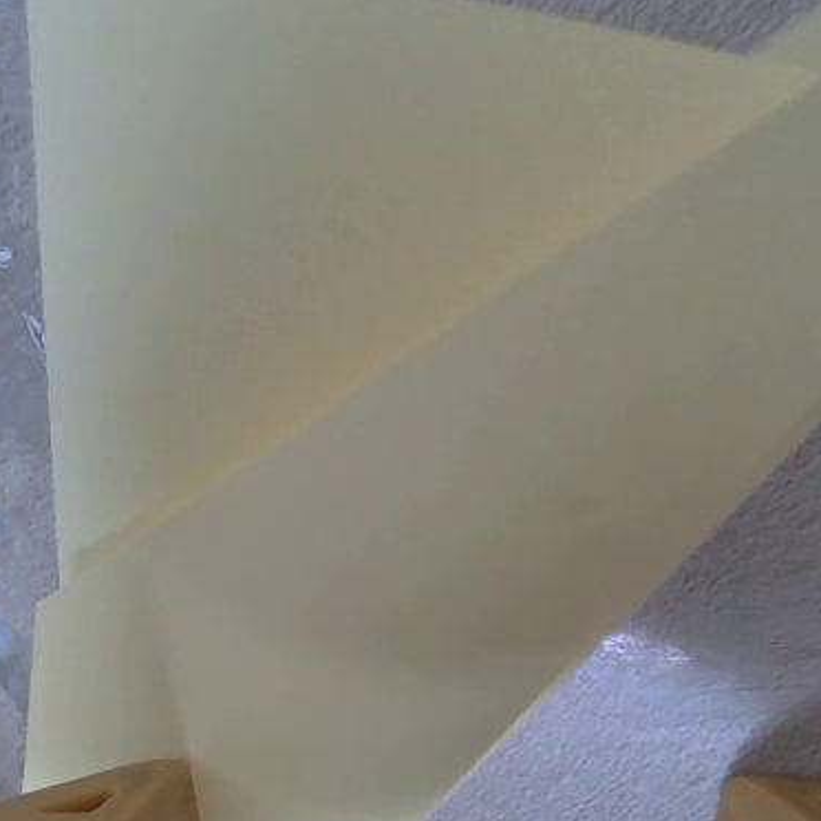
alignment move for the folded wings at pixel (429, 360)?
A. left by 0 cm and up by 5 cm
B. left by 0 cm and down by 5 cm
A.
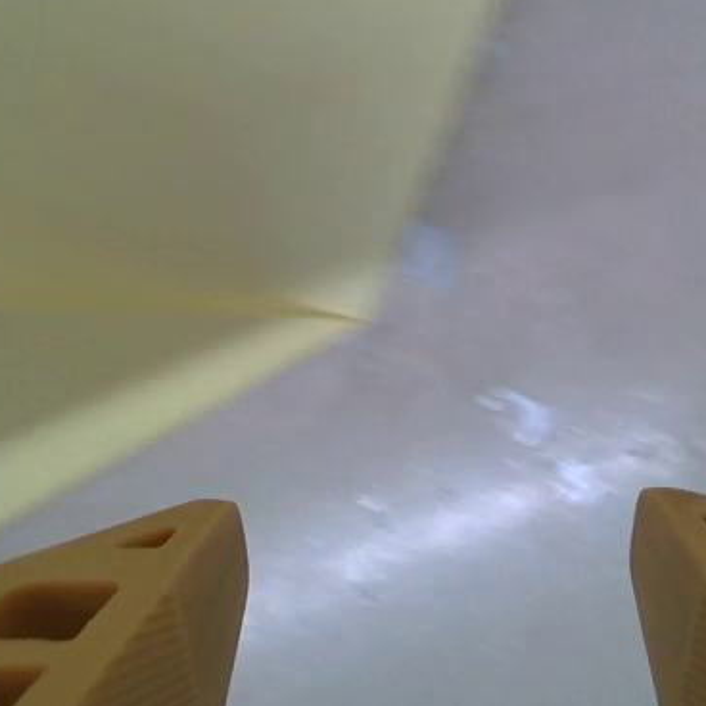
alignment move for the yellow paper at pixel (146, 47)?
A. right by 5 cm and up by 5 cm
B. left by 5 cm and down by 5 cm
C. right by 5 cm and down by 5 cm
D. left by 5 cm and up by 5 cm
D.
